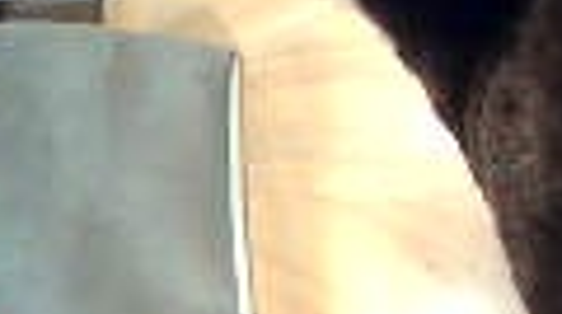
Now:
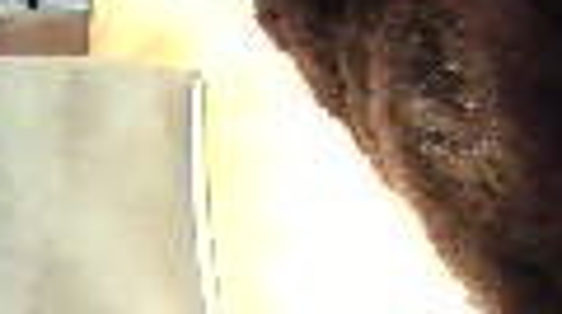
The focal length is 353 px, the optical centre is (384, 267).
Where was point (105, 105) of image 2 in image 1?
[150, 74]
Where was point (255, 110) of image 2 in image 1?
[301, 83]
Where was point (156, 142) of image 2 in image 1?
[197, 113]
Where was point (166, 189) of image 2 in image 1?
[205, 159]
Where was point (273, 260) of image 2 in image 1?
[315, 224]
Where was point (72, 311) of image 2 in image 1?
[109, 274]
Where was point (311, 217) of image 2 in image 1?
[358, 182]
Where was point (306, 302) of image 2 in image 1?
[348, 263]
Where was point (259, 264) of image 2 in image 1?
[299, 230]
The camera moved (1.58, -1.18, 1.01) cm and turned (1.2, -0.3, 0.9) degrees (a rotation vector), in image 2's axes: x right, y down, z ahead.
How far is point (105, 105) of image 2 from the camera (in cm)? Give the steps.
Same point in image 1: (150, 74)
Lens distortion: too large to triangulate
Estimated depth: about 11.9 cm
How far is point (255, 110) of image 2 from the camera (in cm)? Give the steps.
Same point in image 1: (301, 83)
Lens distortion: too large to triangulate
Estimated depth: about 13.0 cm
